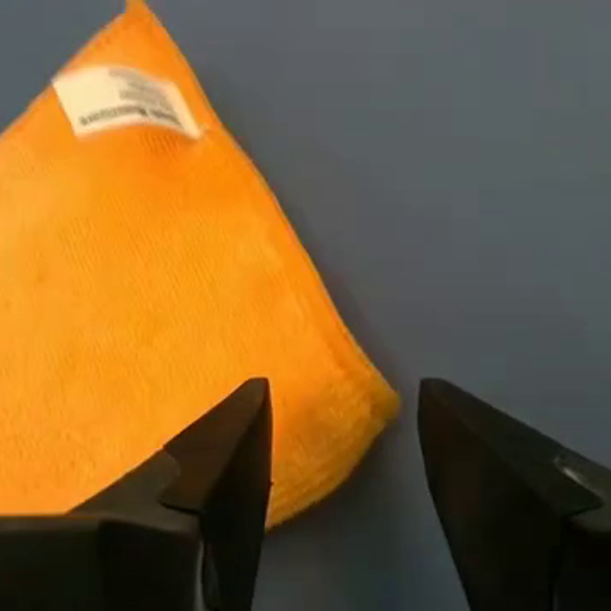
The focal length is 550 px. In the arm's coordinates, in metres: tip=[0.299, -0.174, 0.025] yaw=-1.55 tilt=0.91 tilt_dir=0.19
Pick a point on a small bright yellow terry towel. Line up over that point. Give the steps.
Small bright yellow terry towel: pixel (14, 313)
Where the gripper would land: (353, 430)
Offset right in the image ≈ -0.093 m
Offset up in the image ≈ 0.039 m
Image right, in the arm's axes = (cos(yaw), sin(yaw)) = (cos(-1.55), sin(-1.55)) = (0.021, -1.000)
Image up, in the arm's axes = (-sin(yaw), cos(yaw)) = (1.000, 0.021)
Move = offset right × image right + offset up × image up = -0.093 × (0.021, -1.000) + 0.039 × (1.000, 0.021) = (0.037, 0.094) m
Goal = tip + move = (0.299, -0.174) + (0.037, 0.094) = (0.336, -0.080) m
Distance to move = √(0.037² + 0.094²) = 0.101 m
Already lined up (within 0.02 m)? 0.101 ≥ 0.02, so no
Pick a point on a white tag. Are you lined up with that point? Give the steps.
White tag: pixel (112, 99)
Where the gripper would land: (353, 430)
Offset right in the image ≈ -0.058 m
Offset up in the image ≈ 0.089 m
Image right, in the arm's axes = (cos(yaw), sin(yaw)) = (cos(-1.55), sin(-1.55)) = (0.021, -1.000)
Image up, in the arm's axes = (-sin(yaw), cos(yaw)) = (1.000, 0.021)
Move = offset right × image right + offset up × image up = -0.058 × (0.021, -1.000) + 0.089 × (1.000, 0.021) = (0.088, 0.060) m
Goal = tip + move = (0.299, -0.174) + (0.088, 0.060) = (0.387, -0.114) m
Distance to move = √(0.088² + 0.060²) = 0.107 m
Lined up (within 0.02 m)? 0.107 ≥ 0.02, so no
